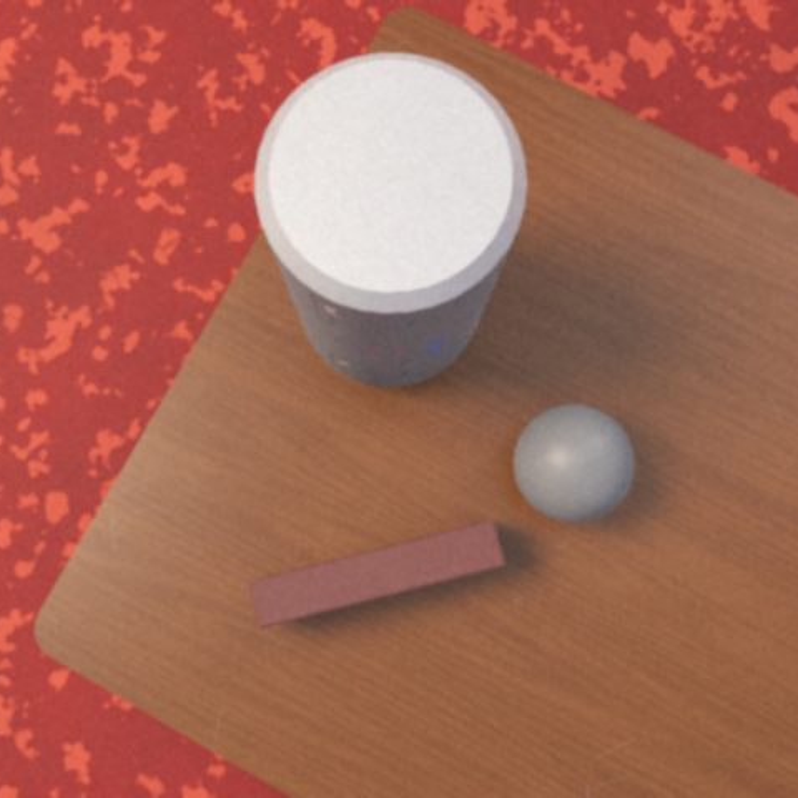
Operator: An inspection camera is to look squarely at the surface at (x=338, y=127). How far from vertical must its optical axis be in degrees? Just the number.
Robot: 0
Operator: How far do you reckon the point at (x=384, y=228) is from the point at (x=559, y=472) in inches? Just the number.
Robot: 4.5
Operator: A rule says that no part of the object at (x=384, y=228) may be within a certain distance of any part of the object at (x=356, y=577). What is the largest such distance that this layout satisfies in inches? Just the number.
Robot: 2.1
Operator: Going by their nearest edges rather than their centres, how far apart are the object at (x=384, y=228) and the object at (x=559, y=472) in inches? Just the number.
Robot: 1.4
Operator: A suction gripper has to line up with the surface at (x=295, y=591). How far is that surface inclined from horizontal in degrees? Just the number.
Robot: 0
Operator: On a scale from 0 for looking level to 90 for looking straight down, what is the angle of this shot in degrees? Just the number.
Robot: 82
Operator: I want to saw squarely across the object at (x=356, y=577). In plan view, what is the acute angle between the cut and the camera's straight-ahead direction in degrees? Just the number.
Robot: 14
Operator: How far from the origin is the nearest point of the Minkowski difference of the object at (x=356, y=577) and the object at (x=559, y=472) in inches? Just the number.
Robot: 0.5
